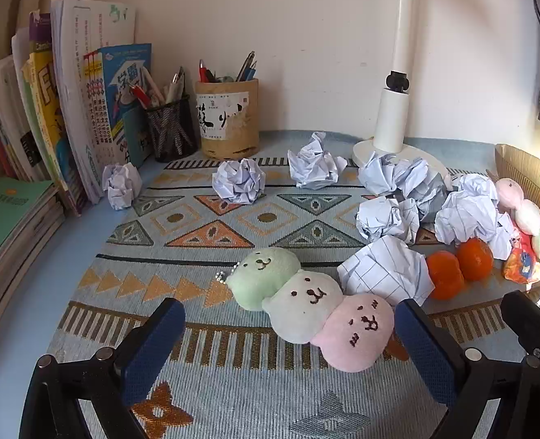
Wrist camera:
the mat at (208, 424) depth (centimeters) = 10.4
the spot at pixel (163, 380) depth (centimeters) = 12.5
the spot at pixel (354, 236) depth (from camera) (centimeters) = 22.9
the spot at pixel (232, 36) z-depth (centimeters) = 33.9
